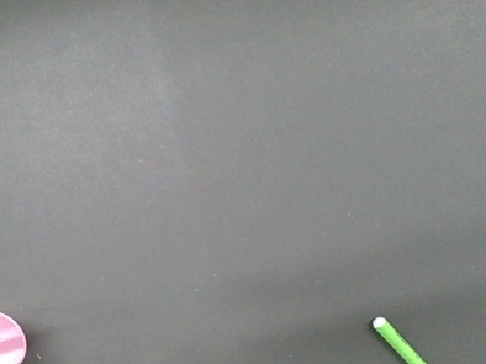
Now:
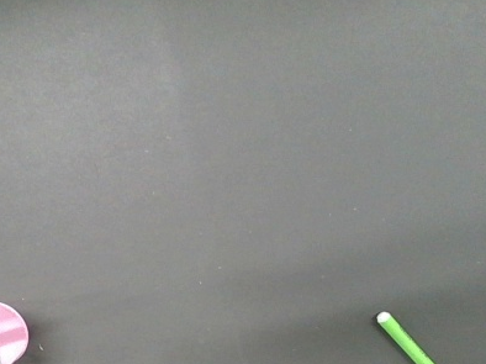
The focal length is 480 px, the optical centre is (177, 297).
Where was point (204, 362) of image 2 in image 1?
out of view
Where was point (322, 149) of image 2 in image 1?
[315, 157]
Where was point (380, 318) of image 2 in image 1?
[376, 324]
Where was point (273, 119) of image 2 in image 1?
[265, 127]
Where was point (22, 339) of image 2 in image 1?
[20, 349]
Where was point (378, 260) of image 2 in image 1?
[372, 266]
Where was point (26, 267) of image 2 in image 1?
[23, 276]
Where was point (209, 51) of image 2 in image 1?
[201, 61]
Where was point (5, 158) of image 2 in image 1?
[2, 169]
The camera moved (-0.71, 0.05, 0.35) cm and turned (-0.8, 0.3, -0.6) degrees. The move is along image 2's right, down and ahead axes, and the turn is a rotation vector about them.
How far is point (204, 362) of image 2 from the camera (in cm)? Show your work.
In image 1: out of view, so can't triangulate
Depth ≈ 57.6 cm
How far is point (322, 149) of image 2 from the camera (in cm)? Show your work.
In image 1: (315, 157)
Lens distortion: small
With the camera's turn undone = (315, 157) rotated by (0.8, -0.3, 0.6) degrees = (314, 151)
Disparity in x = 314 - 322 = -8 px, too small to triangulate
Depth ≈ 50.5 cm
